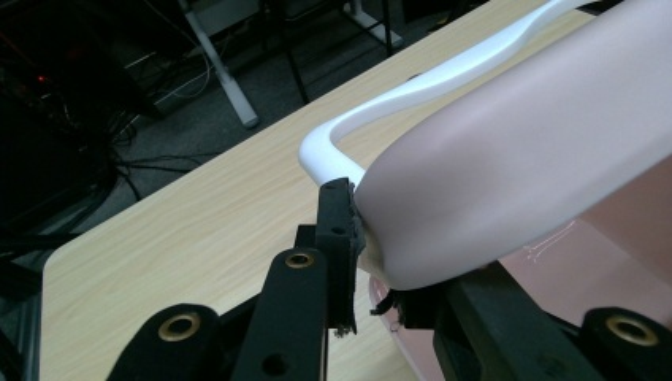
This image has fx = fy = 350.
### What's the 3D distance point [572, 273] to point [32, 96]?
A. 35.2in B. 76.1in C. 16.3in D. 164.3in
B

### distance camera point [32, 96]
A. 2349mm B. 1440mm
B

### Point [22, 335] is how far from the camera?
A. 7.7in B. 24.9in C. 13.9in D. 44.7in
D

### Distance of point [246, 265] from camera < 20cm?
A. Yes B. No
B

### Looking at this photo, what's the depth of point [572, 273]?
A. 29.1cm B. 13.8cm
A

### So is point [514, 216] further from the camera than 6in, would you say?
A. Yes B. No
B

